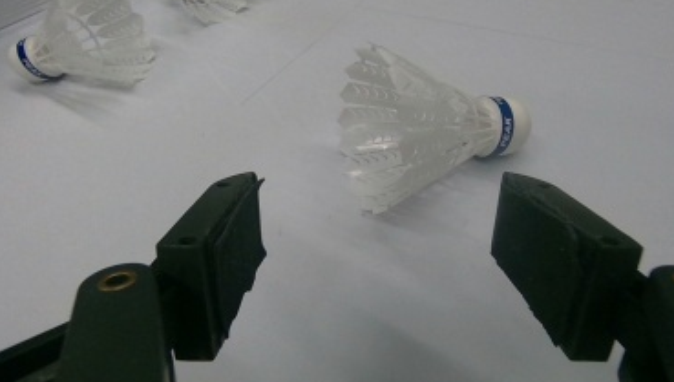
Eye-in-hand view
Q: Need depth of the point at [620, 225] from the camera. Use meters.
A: The camera is 0.151 m from the point at [620, 225].
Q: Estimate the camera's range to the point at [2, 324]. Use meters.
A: Depth: 0.145 m.
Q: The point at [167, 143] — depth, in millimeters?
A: Maybe 207 mm.
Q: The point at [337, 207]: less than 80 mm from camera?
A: No
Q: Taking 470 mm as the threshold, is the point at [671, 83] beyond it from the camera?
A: No
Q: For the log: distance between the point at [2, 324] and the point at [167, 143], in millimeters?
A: My estimate is 101 mm.
